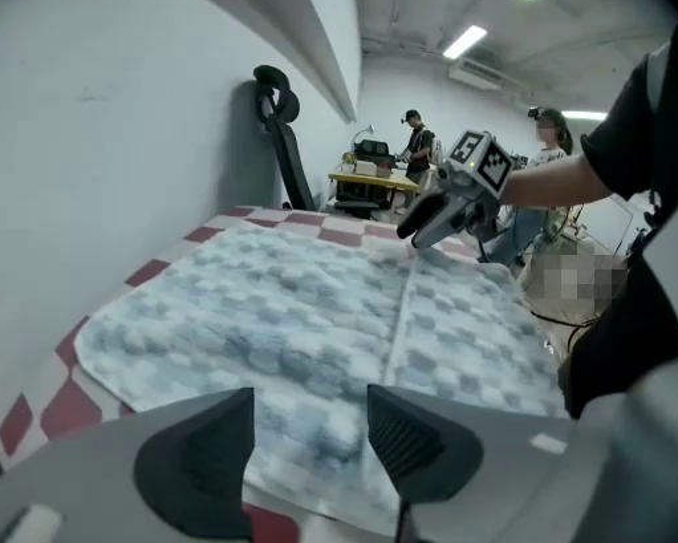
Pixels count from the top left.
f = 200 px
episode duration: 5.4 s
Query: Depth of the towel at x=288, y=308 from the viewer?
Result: about 209 mm
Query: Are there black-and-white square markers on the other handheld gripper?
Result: Yes, it has them
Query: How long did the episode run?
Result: 5.4 s
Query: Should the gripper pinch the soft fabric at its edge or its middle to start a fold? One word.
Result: Edge
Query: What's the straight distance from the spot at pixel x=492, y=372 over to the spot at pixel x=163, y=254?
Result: about 488 mm
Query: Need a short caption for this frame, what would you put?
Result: Gripper facing a fluffy checkered cloth
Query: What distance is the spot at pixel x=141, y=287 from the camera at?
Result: about 198 mm
